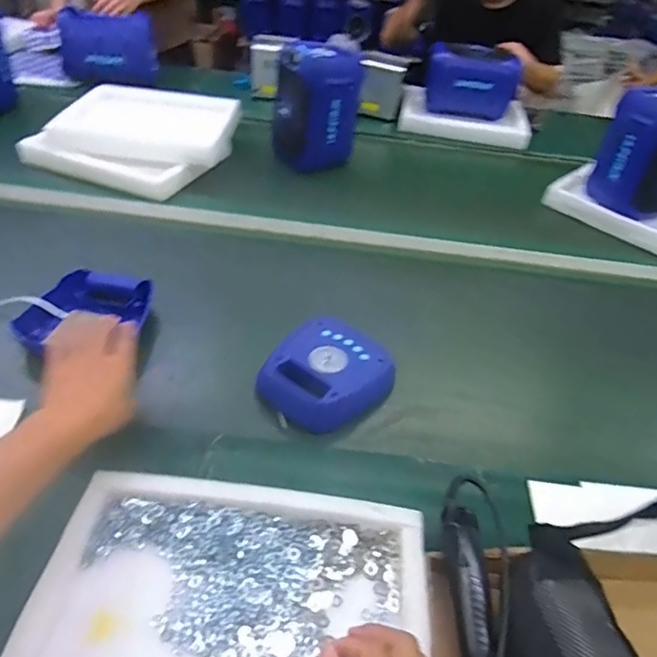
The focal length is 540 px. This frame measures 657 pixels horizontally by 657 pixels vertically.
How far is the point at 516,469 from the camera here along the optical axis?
69.1 centimetres

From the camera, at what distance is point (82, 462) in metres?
0.589

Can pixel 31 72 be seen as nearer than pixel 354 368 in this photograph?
No

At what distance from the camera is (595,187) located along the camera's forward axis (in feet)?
4.013

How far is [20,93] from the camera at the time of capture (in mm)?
1408

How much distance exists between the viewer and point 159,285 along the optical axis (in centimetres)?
85.9

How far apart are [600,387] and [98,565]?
704mm

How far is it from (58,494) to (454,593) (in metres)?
0.418

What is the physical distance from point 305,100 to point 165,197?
35.9cm

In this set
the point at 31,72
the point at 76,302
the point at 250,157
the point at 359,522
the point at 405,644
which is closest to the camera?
the point at 405,644

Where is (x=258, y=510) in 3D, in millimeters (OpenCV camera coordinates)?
(-74, 193, 574)

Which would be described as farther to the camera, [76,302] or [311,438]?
[76,302]

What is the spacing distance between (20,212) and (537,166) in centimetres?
120.0

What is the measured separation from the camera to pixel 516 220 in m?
1.418

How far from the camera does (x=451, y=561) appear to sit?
54.6 cm

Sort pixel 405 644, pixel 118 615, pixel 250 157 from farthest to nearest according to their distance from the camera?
pixel 250 157 > pixel 118 615 > pixel 405 644

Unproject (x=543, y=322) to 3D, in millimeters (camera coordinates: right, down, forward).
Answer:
(362, -9, 910)

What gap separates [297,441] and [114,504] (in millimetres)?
239

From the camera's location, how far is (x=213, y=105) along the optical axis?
1.256 metres

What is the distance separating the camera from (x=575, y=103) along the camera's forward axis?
6.361 feet

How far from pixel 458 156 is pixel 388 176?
0.643 ft

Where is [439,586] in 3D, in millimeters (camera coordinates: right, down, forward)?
(112, 260, 544)
